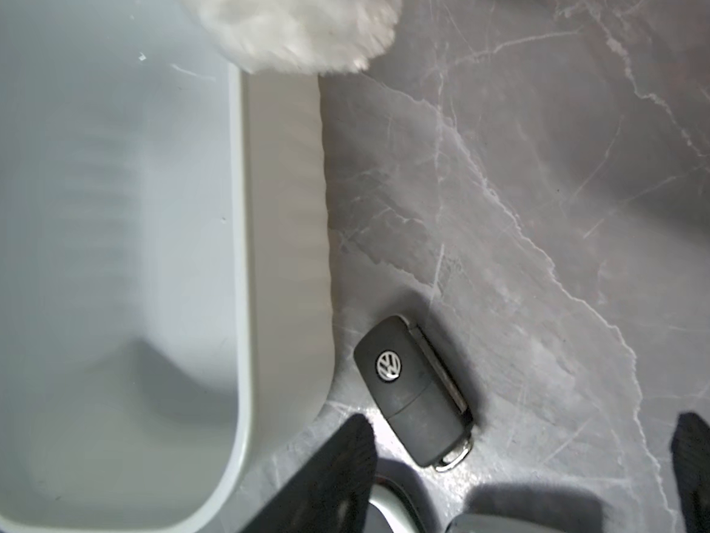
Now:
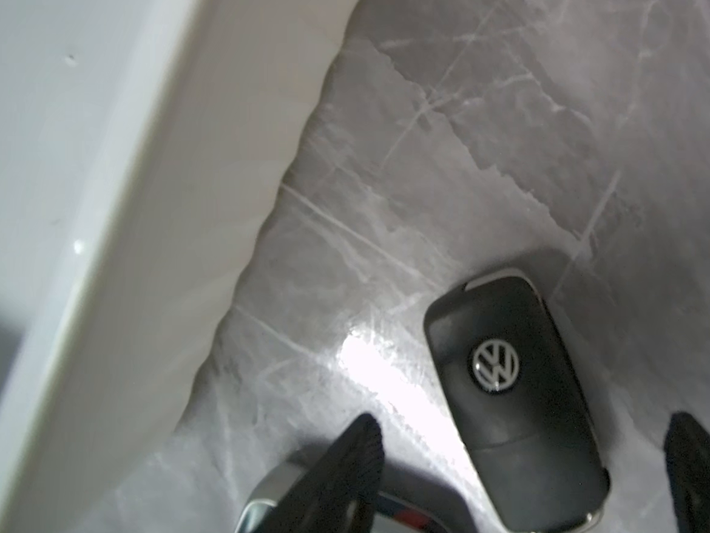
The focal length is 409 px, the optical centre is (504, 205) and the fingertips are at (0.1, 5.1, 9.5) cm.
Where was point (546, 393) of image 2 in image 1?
[416, 374]
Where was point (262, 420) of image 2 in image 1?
[292, 447]
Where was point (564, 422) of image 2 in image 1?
[429, 388]
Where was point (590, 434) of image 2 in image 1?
[449, 394]
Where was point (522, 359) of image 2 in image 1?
[401, 359]
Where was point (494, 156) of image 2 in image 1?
[381, 255]
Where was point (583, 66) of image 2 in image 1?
[413, 195]
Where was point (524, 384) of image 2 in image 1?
[404, 372]
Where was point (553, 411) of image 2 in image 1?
[422, 383]
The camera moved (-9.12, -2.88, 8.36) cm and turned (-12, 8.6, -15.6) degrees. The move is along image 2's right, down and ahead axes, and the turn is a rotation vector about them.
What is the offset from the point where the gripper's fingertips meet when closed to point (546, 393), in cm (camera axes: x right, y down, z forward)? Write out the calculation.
Same point in image 1: (416, 374)
Lens distortion: small
With the camera's turn undone = (416, 374) rotated by (12, -8.6, 15.6) degrees = (325, 250)
Disparity in x = 325 - 546 = -221 px
Pixels from centre = 325 - 504 = -179 px
Depth = (focal length * move right - pixels from centre * move ahead) / disparity = (409 * (-9.12) - (-179) * 8.36) / (-221) = (-3730.08 - (-1496.44)) / (-221) = -2233.64 / (-221) = 10.1 cm
Right of the camera ~ 1.0 cm
Down from the camera ~ 4.3 cm
From the fingertips = (right, down, depth) - fingertips = (1.0, 4.3, 10.1) - (0.1, 5.1, 9.5) = (0.9, -0.8, 0.6) cm
Between the fingers? maybe
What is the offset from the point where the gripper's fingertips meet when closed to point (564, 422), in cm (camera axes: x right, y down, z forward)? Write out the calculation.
Same point in image 1: (429, 388)
Lens distortion: small
With the camera's turn undone = (429, 388) rotated by (12, -8.6, 15.6) degrees = (336, 266)
Disparity in x = 336 - 564 = -228 px
Pixels from centre = 336 - 504 = -168 px
Depth = (focal length * move right - pixels from centre * move ahead) / disparity = (409 * (-9.12) - (-168) * 8.36) / (-228) = (-3730.08 - (-1404.48)) / (-228) = -2325.6 / (-228) = 10.2 cm
Right of the camera ~ 1.5 cm
Down from the camera ~ 5.0 cm
From the fingertips = (right, down, depth) - fingertips = (1.5, 5.0, 10.2) - (0.1, 5.1, 9.5) = (1.4, -0.1, 0.7) cm
Between the fingers? maybe
